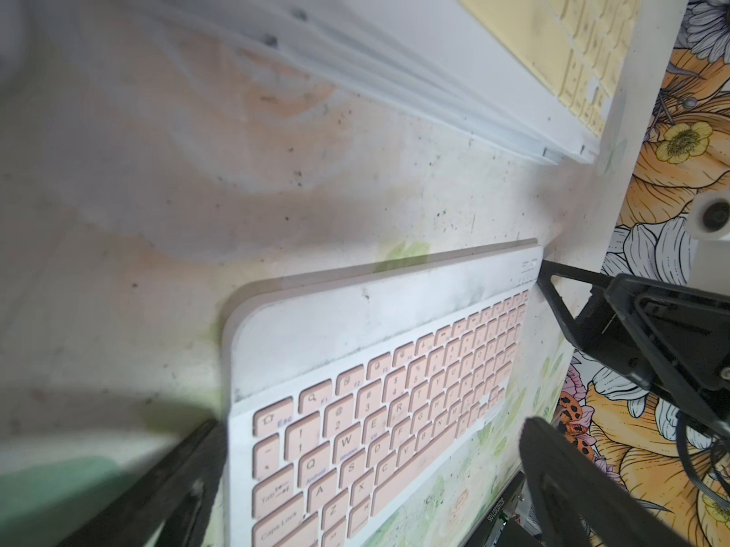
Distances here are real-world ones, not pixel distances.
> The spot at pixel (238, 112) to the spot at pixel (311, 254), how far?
Roughly 4.3 cm
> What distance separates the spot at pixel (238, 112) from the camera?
Roughly 7.7 cm
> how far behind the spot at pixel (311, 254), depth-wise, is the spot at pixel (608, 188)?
Roughly 26.1 cm
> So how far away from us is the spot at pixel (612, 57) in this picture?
Roughly 15.3 cm
